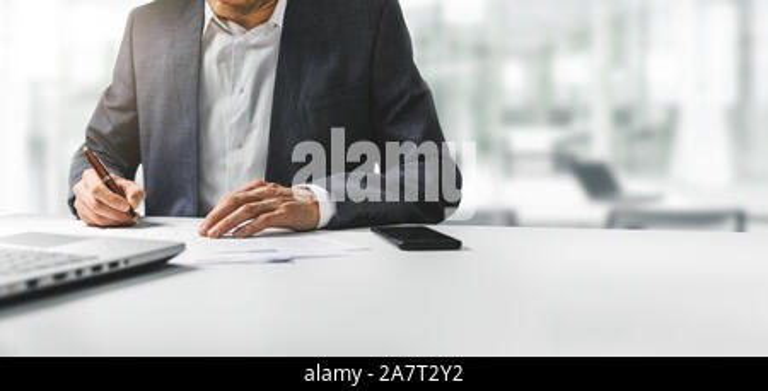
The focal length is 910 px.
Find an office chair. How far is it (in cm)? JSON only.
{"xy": [678, 219], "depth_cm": 356.6}
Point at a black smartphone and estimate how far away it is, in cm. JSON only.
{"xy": [417, 238], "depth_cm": 120.7}
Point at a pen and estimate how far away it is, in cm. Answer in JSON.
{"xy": [106, 176], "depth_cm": 142.1}
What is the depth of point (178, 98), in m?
1.72
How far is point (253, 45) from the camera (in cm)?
172.6
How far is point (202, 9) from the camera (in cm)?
175.6
